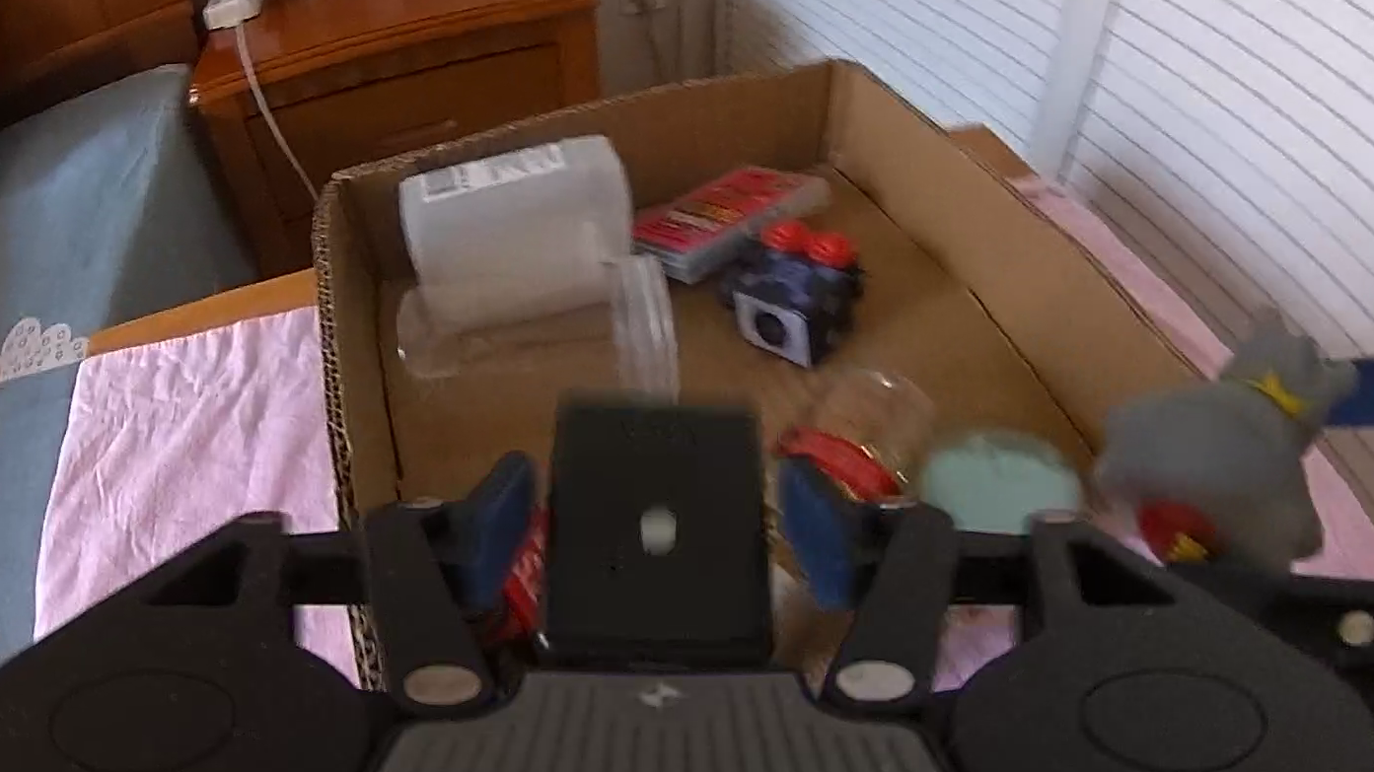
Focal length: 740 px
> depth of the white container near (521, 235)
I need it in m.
approx. 0.266 meters
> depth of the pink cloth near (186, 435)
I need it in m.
approx. 0.267 meters
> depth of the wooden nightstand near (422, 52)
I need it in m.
approx. 0.746 meters
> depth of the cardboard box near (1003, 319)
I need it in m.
approx. 0.280 meters
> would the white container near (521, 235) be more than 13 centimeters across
nope
